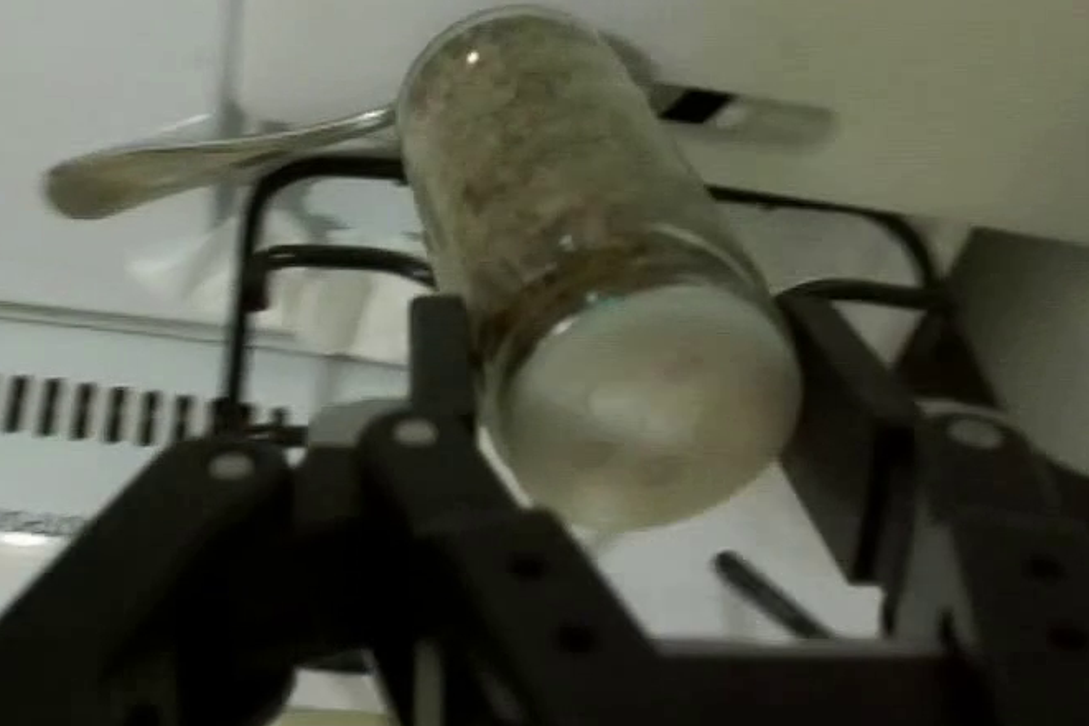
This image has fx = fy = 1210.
- What depth would a depth sensor at the camera report for the spice jar at pixel [560, 163] in cm? Digits only.
= 17.8
- will need to grip the spice jar at pixel [560, 163], how wide is it
Report lengths in cm. Digits only.
= 3.8
